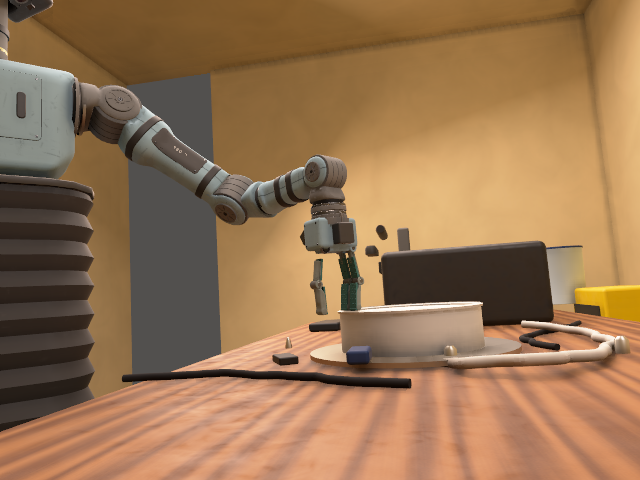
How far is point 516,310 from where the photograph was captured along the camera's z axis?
131.6 cm

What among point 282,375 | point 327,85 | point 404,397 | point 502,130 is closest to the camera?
point 404,397

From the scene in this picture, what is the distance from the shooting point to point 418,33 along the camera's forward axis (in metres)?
3.15

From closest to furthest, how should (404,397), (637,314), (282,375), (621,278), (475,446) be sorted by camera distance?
(475,446) → (404,397) → (282,375) → (637,314) → (621,278)

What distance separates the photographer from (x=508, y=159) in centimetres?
303.4

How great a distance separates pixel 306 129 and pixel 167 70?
1.11 m

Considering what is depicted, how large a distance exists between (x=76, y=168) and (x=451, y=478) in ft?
10.45

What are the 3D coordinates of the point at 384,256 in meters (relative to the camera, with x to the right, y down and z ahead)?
(0.189, 0.048, 1.400)

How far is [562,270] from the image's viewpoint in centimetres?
223.7

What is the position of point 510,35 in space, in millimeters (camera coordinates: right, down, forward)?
(1237, -1328, 3108)

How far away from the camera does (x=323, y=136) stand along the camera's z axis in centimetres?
327.0

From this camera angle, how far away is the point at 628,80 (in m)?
2.54

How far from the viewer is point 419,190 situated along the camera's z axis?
3116 millimetres

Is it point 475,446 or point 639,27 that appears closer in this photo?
point 475,446

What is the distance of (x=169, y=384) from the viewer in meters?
0.72

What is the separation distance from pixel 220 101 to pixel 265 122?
0.38m

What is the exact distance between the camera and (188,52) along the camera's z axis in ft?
10.52

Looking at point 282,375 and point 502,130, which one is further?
point 502,130

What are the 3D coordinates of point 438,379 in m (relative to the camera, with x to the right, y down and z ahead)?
(0.154, 0.181, 0.622)

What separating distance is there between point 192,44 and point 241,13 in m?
0.48

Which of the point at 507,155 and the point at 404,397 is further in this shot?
the point at 507,155

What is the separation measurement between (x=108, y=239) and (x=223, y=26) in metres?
1.59

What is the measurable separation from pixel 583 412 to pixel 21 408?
72.5cm
